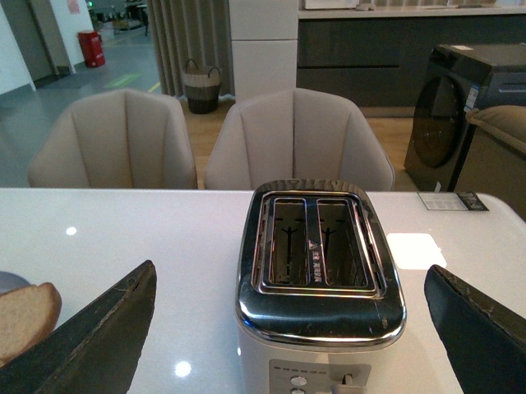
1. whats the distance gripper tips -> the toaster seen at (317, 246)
0.240 meters away.
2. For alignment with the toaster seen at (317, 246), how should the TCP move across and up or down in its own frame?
Go 0.047 meters to the right and 0.138 meters down.
